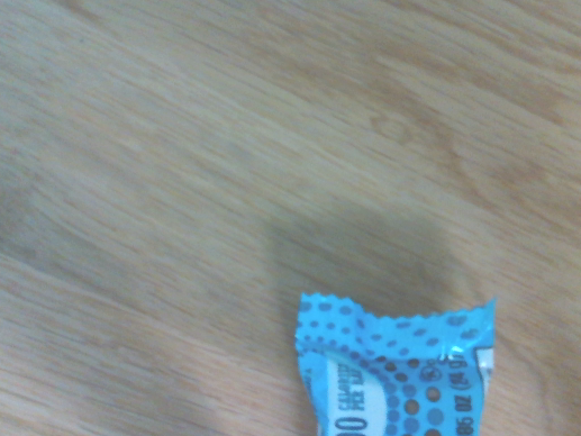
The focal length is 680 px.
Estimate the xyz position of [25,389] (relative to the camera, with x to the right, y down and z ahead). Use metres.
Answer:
(-0.053, 0.034, 0.138)

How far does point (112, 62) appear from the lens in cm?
14.0

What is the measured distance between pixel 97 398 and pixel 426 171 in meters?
0.082

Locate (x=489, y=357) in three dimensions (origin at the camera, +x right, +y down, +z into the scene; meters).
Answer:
(0.038, 0.027, 0.132)

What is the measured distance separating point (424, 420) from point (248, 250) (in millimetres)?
48

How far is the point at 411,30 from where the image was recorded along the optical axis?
145mm

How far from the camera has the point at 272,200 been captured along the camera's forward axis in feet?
0.467

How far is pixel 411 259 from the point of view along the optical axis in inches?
5.69

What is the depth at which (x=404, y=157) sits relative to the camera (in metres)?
0.145

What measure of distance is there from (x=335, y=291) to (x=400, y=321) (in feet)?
0.065

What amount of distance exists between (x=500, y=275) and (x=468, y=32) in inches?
2.08

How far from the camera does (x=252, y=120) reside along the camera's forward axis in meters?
0.142

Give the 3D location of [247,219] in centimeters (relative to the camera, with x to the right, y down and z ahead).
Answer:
(-0.9, 0.0, 14.2)

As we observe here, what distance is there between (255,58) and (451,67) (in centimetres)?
4.2

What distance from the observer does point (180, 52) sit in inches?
5.55

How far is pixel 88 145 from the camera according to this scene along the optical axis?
0.457 feet

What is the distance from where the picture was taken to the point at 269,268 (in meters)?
0.142

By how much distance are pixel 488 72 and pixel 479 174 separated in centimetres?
2.2
